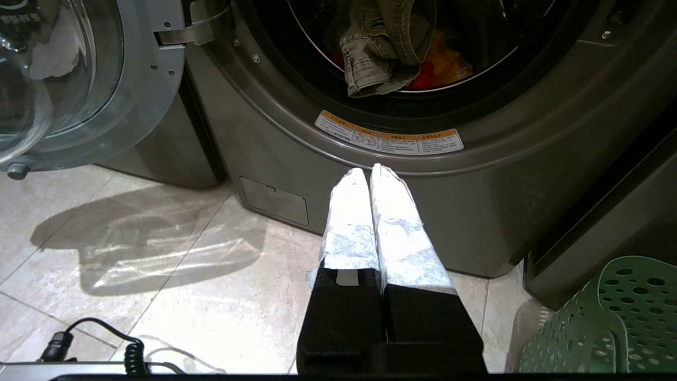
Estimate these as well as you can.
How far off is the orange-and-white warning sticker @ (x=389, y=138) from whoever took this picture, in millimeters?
about 555 mm

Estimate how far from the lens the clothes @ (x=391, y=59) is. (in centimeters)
about 56.7 cm

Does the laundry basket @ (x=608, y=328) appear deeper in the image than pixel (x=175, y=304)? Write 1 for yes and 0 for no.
0

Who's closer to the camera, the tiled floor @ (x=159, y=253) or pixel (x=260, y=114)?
pixel (x=260, y=114)

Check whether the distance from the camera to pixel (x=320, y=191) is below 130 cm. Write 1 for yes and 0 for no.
1

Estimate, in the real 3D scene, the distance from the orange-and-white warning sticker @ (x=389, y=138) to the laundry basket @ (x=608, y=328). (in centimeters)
about 36.7 cm

